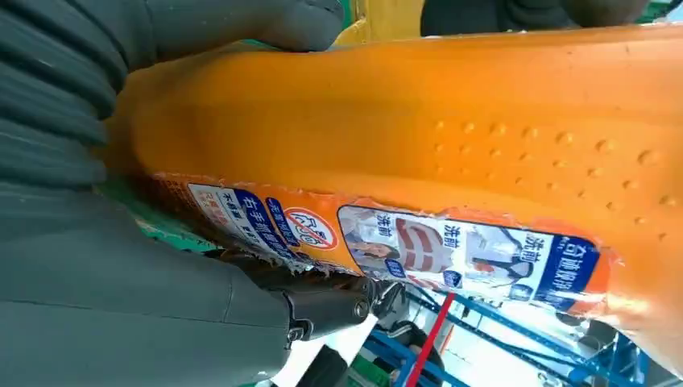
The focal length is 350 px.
From the viewpoint of this photo, the surface at 354,343 is one hundred five centimetres away.
